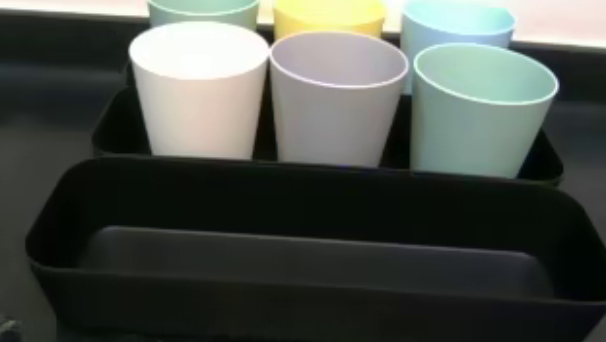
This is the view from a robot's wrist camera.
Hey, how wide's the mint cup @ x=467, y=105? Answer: 6.5 centimeters
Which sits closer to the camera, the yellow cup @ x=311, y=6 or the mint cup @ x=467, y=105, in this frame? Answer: the mint cup
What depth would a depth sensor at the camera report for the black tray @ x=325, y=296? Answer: 26.5 centimeters
